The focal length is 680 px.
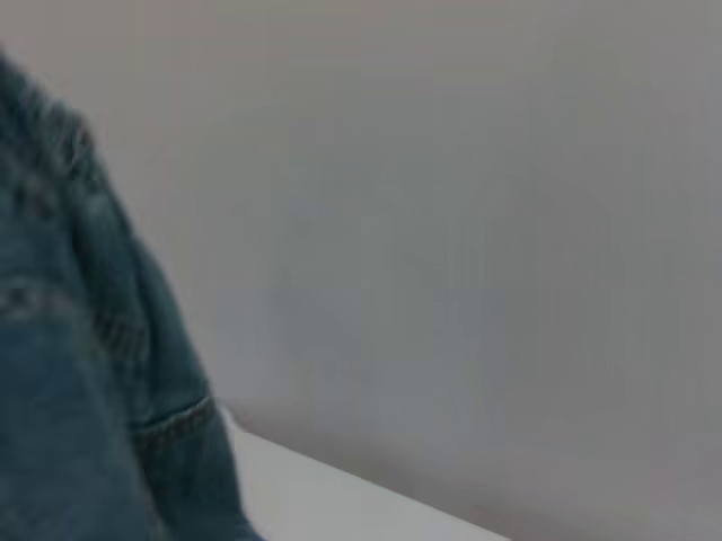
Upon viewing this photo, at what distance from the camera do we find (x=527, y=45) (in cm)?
35.3

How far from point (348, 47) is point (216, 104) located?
11.4cm

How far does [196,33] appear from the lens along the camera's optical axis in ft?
1.54

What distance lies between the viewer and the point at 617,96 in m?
0.34

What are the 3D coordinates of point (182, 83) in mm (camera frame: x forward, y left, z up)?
(486, 132, 133)

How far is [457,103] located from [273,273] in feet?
0.59

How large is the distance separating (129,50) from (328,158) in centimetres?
19.0

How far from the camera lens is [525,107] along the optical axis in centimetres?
36.0

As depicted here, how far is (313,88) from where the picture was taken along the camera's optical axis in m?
0.43

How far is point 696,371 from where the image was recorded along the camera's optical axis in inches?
13.44

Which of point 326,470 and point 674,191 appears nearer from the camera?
point 674,191

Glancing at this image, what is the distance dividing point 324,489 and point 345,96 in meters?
0.24

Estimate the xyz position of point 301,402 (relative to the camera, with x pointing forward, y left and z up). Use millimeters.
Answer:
(492, 48, -94)

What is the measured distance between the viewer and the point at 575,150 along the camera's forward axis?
351mm

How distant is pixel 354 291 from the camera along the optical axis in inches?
17.53

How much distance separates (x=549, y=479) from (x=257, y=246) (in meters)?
0.24

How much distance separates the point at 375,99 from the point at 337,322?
0.15m

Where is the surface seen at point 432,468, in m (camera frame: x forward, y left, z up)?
(0.442, -0.041, -0.127)

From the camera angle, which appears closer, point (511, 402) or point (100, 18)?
point (511, 402)

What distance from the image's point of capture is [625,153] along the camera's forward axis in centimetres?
33.8

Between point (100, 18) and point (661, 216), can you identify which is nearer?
point (661, 216)
